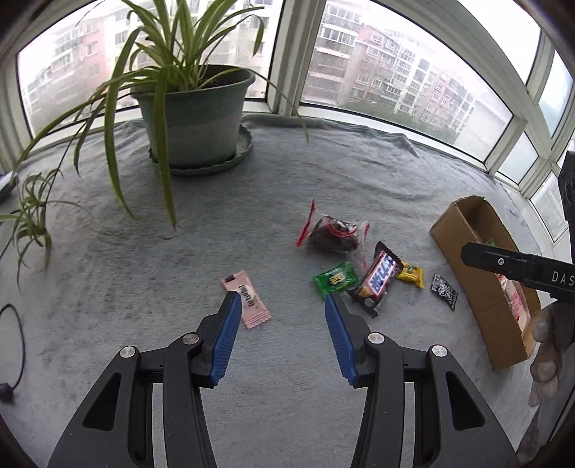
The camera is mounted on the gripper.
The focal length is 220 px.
<question>From where this photo was taken, how far away is pixel <119, 148>, in metres? Digits only.</question>
<answer>0.270</answer>
<question>Find the depth of pixel <381, 182>. Give it in metres. Digits only.</question>
<answer>0.321</answer>
<question>Which of these is closer to the viewer: pixel <320, 61> or pixel <462, 188>?</question>
<answer>pixel <320, 61></answer>
<question>please estimate depth for pixel <454, 332>
Give it in metres. Digits only.</question>
<answer>0.188</answer>
<question>What's the distance between pixel <320, 61> and pixel <462, 188>, in metres? Digits only.</question>
<answer>0.446</answer>
<question>how far is it pixel <421, 98> to pixel <119, 148>
Give it in metres. Digits only.</question>
<answer>0.675</answer>
